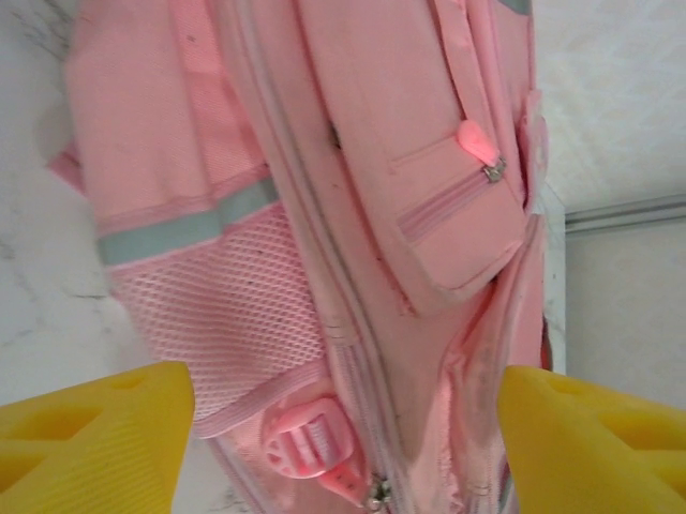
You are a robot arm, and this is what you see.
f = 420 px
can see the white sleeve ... No
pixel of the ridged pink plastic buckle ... (309, 443)
